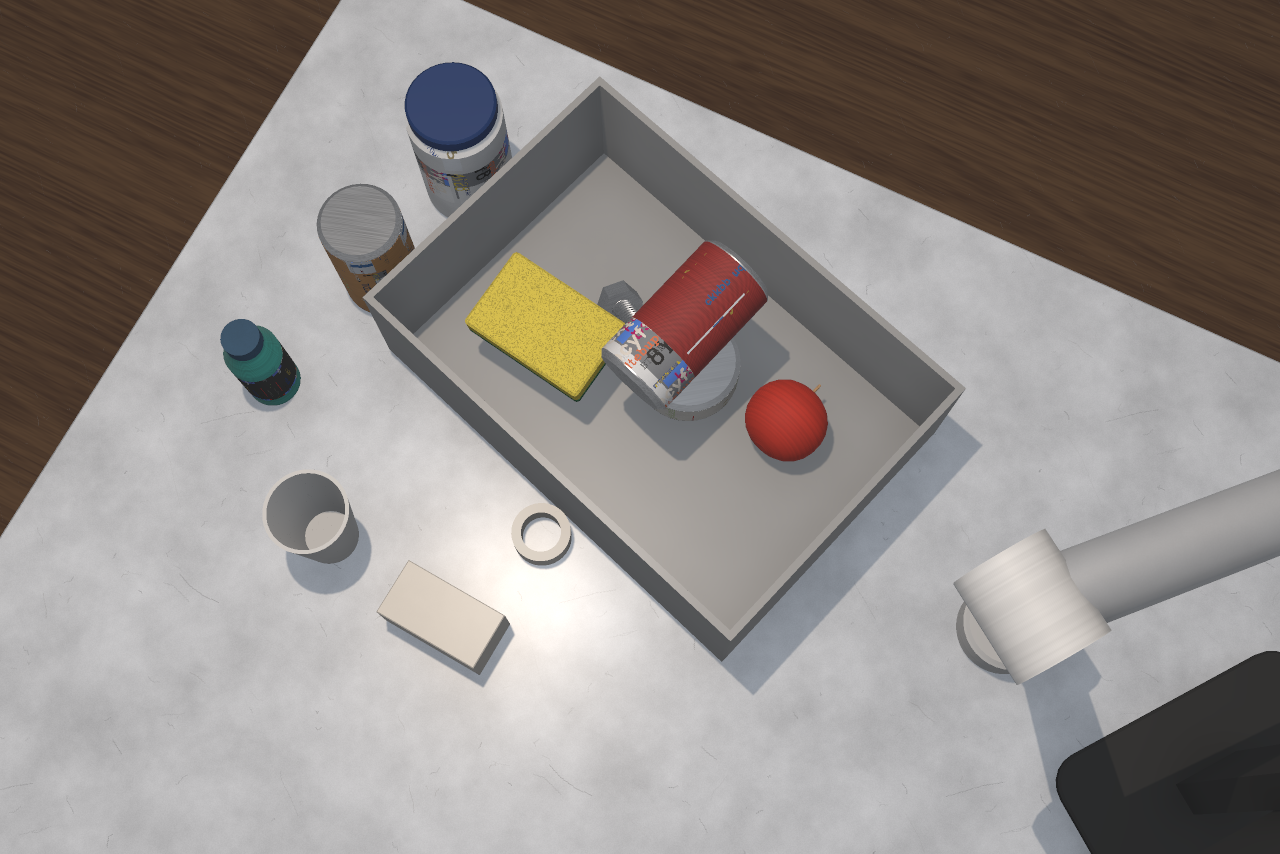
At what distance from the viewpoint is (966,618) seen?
1.109 meters

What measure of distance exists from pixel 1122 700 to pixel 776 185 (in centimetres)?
51.3

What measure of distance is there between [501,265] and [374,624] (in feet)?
1.052

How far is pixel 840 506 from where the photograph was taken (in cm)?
116.5

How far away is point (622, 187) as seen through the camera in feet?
4.084

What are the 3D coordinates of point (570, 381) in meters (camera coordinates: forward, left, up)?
(1.126, 0.055, 0.036)

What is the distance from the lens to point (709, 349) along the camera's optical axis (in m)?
1.065

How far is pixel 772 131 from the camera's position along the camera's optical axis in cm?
204.9

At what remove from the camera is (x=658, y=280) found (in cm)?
122.0

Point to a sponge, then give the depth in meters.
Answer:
[544, 326], 1.136 meters

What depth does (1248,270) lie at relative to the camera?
1.987 m

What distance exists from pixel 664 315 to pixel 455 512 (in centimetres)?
25.3

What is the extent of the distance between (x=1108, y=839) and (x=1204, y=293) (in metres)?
1.106

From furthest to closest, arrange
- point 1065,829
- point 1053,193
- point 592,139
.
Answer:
1. point 1053,193
2. point 592,139
3. point 1065,829

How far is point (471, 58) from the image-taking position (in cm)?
128.4

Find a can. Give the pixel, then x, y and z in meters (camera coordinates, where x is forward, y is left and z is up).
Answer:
(363, 236), at (1.103, 0.213, 0.147)

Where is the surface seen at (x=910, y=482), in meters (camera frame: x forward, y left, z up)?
(1.173, -0.221, -0.045)

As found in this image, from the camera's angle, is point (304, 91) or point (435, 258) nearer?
point (435, 258)

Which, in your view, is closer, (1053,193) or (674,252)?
(674,252)
